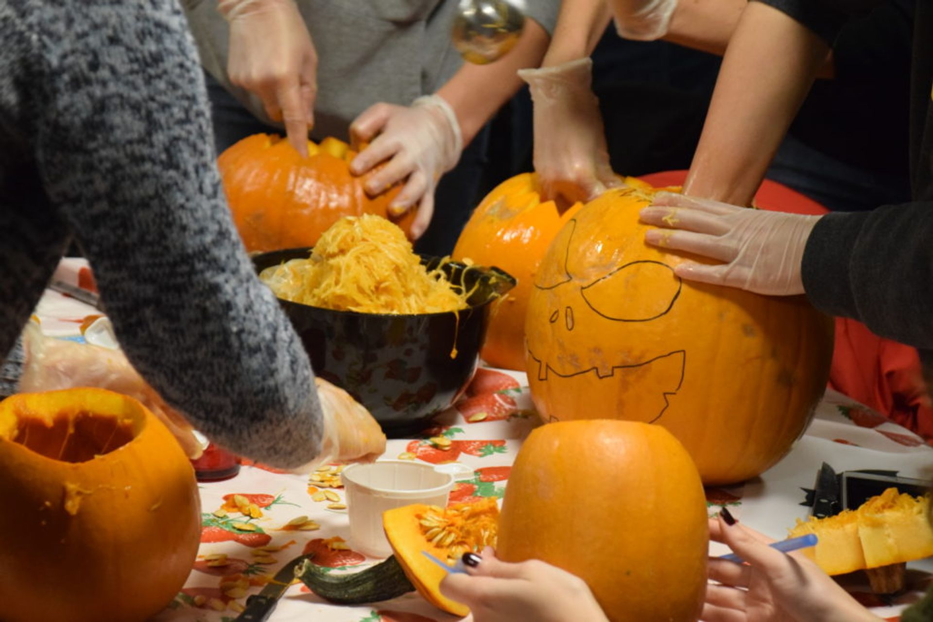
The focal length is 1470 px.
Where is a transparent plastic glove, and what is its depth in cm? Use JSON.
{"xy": [95, 374], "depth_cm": 133.5}
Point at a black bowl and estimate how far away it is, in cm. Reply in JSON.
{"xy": [398, 347], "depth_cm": 154.7}
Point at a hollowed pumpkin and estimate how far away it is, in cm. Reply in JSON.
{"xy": [671, 345], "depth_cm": 147.0}
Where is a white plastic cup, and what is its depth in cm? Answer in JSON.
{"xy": [391, 495], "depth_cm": 128.8}
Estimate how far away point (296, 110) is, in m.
1.991
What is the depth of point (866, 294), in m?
1.376
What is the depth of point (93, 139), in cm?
99.2
